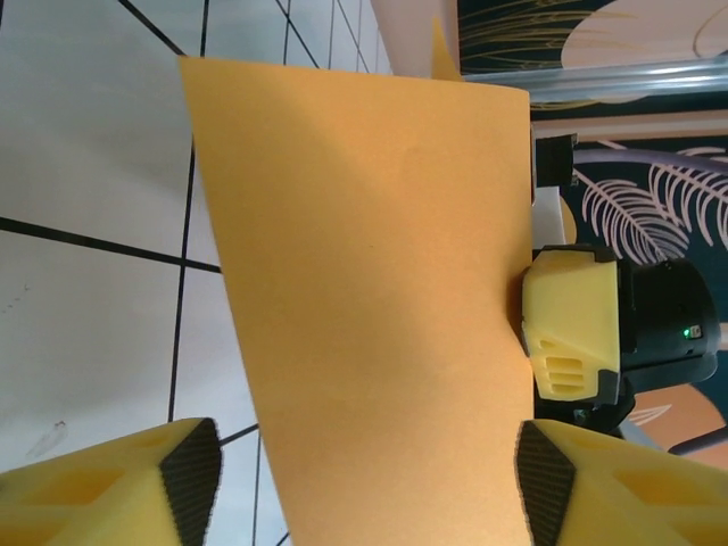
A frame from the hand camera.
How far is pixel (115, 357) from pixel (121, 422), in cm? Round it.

3 cm

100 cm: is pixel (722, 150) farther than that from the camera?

no

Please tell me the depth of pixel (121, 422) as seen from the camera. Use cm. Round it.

19 cm

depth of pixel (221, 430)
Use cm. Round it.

26 cm

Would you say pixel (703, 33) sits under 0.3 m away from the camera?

no

